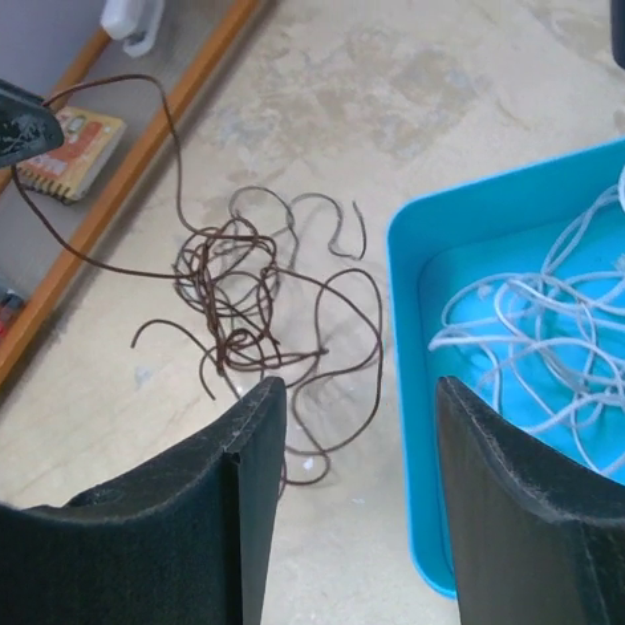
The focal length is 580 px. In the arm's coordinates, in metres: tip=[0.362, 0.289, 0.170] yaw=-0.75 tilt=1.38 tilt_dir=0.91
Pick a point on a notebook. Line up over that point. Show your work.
Notebook: at (59, 173)
Going straight down, the gripper lands at: (491, 491)
Offset right in the picture ≈ -0.332 m
Offset up in the picture ≈ 0.280 m
Picture right, in the arm's axes = (cos(yaw), sin(yaw)) = (cos(-0.75), sin(-0.75)) = (0.732, -0.682)
Picture up, in the arm's axes = (-sin(yaw), cos(yaw)) = (0.682, 0.732)
Move = offset right · picture right + offset up · picture up = -0.332 · (0.732, -0.682) + 0.280 · (0.682, 0.732) = (-0.052, 0.431) m
New position = tip + move = (0.362, 0.289) + (-0.052, 0.431) = (0.310, 0.720) m
Distance to move = √((-0.052)² + 0.431²) = 0.434 m
Lined up already (within 0.02 m)? 0.434 ≥ 0.02, so no
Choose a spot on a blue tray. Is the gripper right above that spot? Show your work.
Blue tray: at (477, 231)
Going straight down, the gripper lands at: (491, 491)
Offset right in the picture ≈ 0.010 m, ignoring height (the point only appears left of the landing spot because of the viewpoint)
Offset up in the picture ≈ 0.136 m
Picture right, in the arm's axes = (cos(yaw), sin(yaw)) = (cos(-0.75), sin(-0.75)) = (0.732, -0.682)
Picture up, in the arm's axes = (-sin(yaw), cos(yaw)) = (0.682, 0.732)
Move = offset right · picture right + offset up · picture up = 0.010 · (0.732, -0.682) + 0.136 · (0.682, 0.732) = (0.100, 0.093) m
New position = tip + move = (0.362, 0.289) + (0.100, 0.093) = (0.462, 0.382) m
Distance to move = √(0.100² + 0.093²) = 0.137 m
Lined up (within 0.02 m)? 0.137 ≥ 0.02, so no
